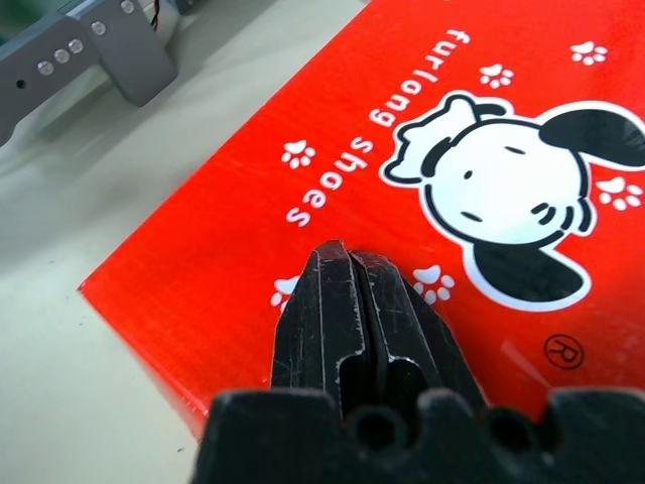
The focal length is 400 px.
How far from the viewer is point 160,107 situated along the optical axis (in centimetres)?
26.8

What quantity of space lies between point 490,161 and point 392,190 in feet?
0.095

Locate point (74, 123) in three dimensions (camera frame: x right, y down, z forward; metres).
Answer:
(-0.170, -0.081, 0.272)

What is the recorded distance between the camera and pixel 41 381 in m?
0.178

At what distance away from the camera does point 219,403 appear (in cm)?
4.7

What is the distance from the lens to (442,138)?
4.76 inches

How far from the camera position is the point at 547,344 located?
89 millimetres

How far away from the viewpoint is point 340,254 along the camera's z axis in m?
0.095

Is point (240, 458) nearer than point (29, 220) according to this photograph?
Yes

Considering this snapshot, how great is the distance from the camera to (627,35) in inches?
5.56

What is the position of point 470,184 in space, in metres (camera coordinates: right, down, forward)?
(0.042, -0.016, 0.112)

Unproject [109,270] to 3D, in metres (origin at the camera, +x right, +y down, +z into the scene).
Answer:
(-0.060, 0.009, 0.112)

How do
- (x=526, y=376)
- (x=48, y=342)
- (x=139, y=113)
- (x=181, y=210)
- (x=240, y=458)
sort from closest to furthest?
(x=240, y=458) → (x=526, y=376) → (x=181, y=210) → (x=48, y=342) → (x=139, y=113)

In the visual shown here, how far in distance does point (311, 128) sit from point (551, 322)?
89 mm

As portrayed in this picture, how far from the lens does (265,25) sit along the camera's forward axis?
299 mm

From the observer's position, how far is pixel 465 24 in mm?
145

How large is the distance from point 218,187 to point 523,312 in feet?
0.301

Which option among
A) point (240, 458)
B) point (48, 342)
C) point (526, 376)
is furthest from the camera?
point (48, 342)

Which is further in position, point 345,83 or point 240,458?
point 345,83

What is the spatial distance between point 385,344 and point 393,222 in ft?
0.171

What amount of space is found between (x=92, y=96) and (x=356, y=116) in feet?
0.791

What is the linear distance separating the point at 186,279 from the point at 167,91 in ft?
0.700
